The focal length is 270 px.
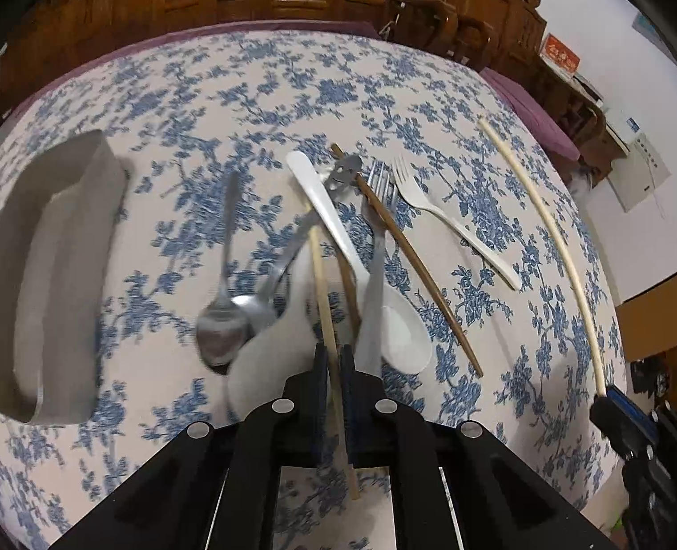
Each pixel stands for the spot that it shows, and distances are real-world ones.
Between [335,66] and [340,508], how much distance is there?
0.464 meters

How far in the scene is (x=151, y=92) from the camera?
0.746 feet

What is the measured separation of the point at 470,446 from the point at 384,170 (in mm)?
211

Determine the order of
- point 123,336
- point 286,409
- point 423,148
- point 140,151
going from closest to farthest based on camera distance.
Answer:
1. point 286,409
2. point 123,336
3. point 140,151
4. point 423,148

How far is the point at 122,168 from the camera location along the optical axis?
0.532 ft

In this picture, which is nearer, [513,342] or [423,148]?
[513,342]

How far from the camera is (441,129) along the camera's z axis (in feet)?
0.892

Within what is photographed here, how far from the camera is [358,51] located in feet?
1.127

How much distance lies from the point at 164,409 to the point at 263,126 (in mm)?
238

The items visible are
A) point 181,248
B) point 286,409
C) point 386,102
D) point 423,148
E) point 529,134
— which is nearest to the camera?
point 286,409

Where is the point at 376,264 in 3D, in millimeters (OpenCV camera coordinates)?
(25, -7, 179)

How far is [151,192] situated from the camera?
0.172 meters

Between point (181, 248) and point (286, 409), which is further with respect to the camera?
point (181, 248)

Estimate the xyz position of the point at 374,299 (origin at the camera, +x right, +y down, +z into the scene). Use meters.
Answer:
(0.022, 0.015, 0.165)

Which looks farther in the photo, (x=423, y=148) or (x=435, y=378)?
(x=423, y=148)

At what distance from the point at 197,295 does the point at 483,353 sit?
19.5 centimetres

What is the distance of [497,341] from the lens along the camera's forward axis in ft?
0.574

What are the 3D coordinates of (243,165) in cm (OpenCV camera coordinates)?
(-7.5, -8.8, 19.5)

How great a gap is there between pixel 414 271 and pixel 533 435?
0.556ft

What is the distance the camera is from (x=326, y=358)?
111mm

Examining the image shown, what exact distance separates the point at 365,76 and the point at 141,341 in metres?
0.385

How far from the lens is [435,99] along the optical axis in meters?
0.308

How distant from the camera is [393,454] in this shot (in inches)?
2.46
